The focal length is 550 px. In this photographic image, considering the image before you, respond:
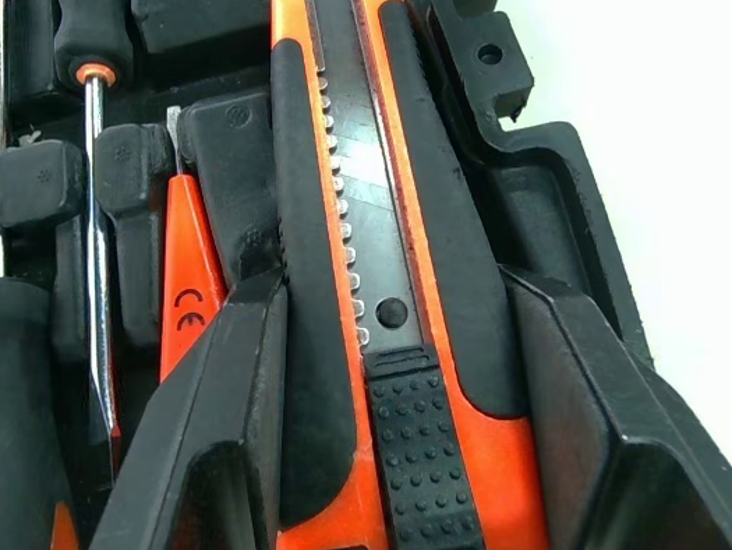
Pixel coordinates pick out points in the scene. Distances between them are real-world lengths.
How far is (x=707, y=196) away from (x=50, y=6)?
170 millimetres

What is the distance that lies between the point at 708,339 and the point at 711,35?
0.079m

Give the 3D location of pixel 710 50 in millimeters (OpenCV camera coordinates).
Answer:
(87, -56, 138)

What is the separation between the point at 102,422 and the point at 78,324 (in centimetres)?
2.1

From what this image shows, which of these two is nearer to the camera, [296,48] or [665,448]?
[665,448]

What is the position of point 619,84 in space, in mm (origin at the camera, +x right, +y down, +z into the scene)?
(63, -48, 138)

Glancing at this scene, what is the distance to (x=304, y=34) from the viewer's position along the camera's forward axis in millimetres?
123

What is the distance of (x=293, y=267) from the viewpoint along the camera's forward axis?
0.102 meters

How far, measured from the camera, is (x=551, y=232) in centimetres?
10.1

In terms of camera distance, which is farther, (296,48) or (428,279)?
(296,48)

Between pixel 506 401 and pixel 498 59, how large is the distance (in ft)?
0.222

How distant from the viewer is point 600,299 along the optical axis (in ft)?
0.307

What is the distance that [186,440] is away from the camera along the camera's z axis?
0.062 m

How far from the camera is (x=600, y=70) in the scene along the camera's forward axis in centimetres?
13.9

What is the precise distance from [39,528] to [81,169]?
7.3 centimetres

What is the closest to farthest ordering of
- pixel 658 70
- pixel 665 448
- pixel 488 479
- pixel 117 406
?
pixel 665 448 < pixel 488 479 < pixel 117 406 < pixel 658 70

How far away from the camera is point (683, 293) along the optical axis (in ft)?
0.399

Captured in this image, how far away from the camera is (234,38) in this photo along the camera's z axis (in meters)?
0.130

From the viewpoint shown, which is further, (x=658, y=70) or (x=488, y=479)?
(x=658, y=70)

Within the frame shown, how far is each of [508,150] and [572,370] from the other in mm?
46

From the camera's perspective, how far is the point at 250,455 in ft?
0.211

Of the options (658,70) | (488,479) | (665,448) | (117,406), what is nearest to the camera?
(665,448)

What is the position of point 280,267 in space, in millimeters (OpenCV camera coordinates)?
(-17, -2, 107)
